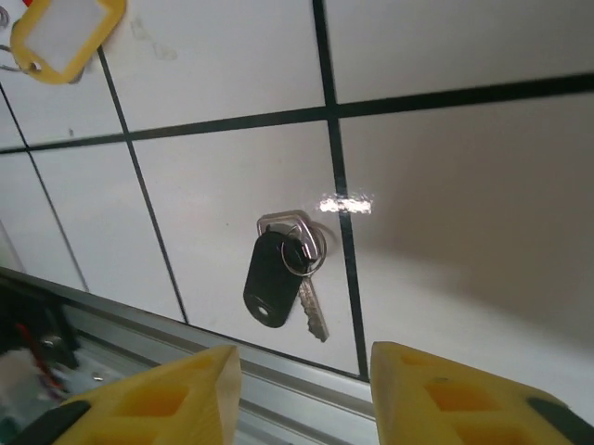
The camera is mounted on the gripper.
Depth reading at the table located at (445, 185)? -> 0.10 metres
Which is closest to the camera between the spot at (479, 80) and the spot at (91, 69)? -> the spot at (479, 80)
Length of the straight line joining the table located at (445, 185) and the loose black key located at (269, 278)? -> 0.07 metres
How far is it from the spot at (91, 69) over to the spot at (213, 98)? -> 0.07 metres
